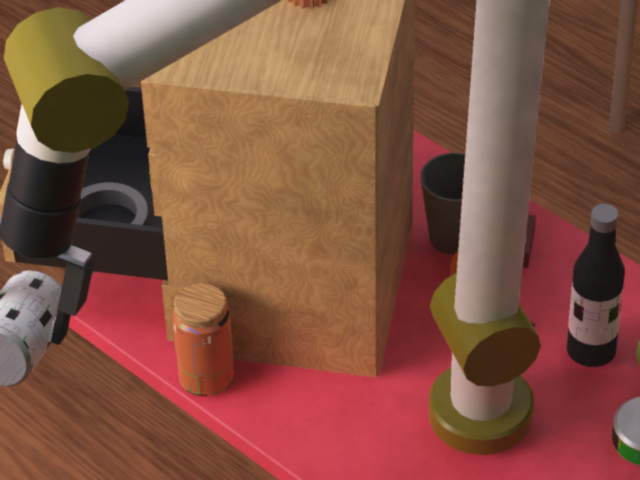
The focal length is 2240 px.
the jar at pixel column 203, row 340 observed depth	2.59m
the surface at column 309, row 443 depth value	2.62m
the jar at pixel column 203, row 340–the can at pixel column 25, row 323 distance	0.40m
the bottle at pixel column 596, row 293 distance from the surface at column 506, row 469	0.23m
